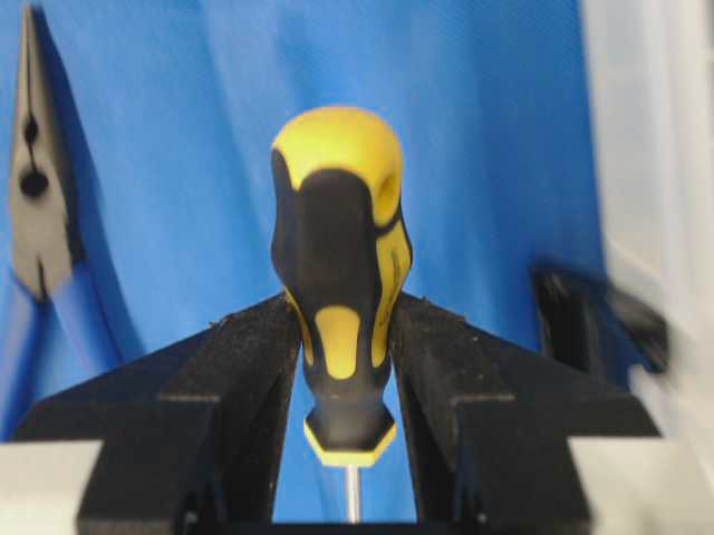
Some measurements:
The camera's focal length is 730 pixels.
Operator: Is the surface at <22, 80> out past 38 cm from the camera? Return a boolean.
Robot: false
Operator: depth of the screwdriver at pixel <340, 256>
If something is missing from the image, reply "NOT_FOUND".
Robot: Its depth is about 11.9 cm.
